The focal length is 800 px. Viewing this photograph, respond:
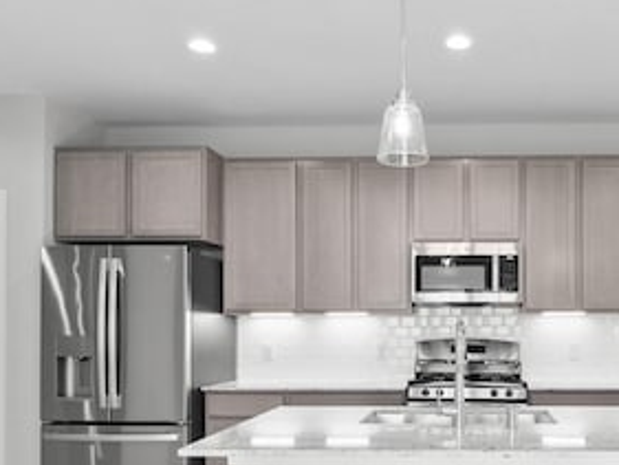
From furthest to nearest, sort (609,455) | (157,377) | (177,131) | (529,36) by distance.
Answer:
(177,131) → (157,377) → (529,36) → (609,455)

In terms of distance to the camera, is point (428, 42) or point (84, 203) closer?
point (428, 42)

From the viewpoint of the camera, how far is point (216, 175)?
5.47 meters

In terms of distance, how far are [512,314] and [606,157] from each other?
3.94 feet

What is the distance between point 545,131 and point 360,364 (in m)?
2.04

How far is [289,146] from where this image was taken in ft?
18.9

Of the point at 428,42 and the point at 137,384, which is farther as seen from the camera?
the point at 137,384

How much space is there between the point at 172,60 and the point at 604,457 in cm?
314

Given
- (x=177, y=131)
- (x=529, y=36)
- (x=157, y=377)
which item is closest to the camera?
(x=529, y=36)

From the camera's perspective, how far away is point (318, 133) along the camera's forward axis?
18.8 ft

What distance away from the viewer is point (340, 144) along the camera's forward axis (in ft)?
18.7

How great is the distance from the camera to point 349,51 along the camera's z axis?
4.21 m

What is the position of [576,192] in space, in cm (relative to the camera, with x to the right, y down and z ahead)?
(171, -27, 498)

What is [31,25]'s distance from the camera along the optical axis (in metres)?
4.16

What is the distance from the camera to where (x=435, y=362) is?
17.1 ft

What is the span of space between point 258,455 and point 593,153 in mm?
3633

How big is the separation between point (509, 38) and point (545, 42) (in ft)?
0.60

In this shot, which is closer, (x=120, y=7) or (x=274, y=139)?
(x=120, y=7)

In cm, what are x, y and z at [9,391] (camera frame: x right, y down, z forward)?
(-178, 98, 522)

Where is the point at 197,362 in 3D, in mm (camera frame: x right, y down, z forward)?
(-674, 811, 5101)

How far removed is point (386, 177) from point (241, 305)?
1.27 metres

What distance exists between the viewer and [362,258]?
5.26 metres

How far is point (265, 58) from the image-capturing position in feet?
14.4
